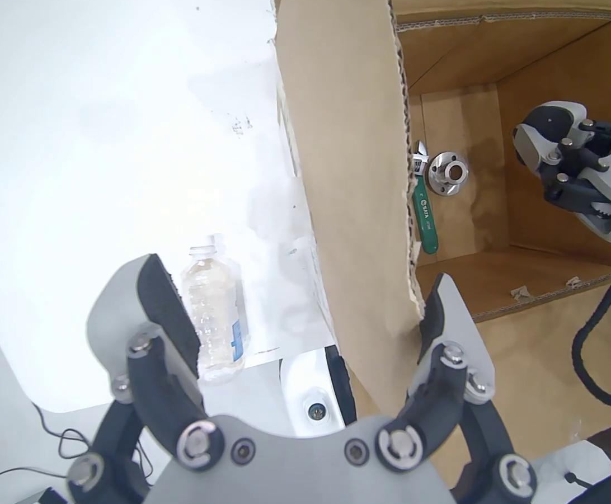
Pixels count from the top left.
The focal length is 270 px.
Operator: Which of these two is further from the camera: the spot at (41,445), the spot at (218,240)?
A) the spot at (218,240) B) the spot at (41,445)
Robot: B
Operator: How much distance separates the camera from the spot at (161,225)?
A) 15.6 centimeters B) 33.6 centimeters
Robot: B
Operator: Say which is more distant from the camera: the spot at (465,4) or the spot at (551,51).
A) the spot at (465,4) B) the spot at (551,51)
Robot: B
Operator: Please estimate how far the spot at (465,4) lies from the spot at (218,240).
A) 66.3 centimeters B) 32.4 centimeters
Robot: B
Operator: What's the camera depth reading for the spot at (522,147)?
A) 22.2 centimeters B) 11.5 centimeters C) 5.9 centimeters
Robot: A
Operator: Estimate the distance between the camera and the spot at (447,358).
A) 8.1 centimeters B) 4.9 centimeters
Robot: A
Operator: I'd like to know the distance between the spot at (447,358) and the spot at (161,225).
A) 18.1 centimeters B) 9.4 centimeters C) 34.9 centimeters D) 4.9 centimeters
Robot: C
